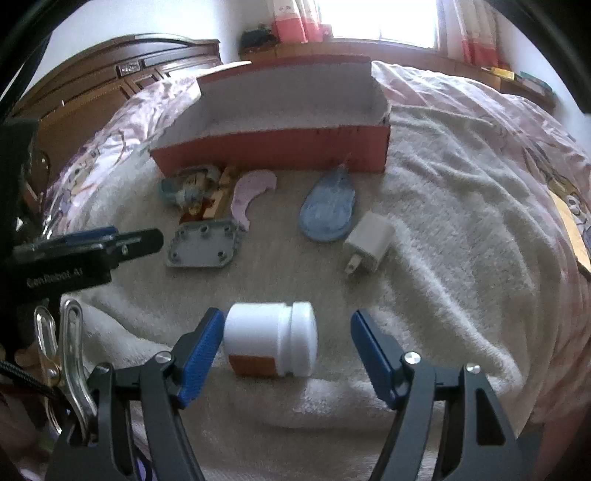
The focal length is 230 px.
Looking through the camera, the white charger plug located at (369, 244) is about 5.3 in away.
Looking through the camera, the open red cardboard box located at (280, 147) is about 7.7 in away.
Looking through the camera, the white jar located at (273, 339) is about 3.9 in away.
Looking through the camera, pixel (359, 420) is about 3.6 in away.
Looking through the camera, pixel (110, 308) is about 6.5 in away.
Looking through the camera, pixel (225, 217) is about 7.7 in away.
